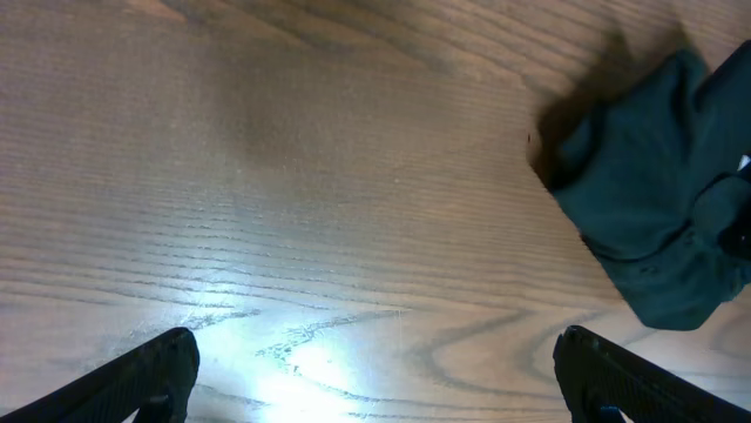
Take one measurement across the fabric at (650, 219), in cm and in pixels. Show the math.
Real span ≈ 21.1 cm
Endpoints: (650, 75), (650, 326)
Span in the image = 326 - 75 = 251 px
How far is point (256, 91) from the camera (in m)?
0.246
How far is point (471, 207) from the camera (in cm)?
30.0
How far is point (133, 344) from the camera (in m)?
0.243
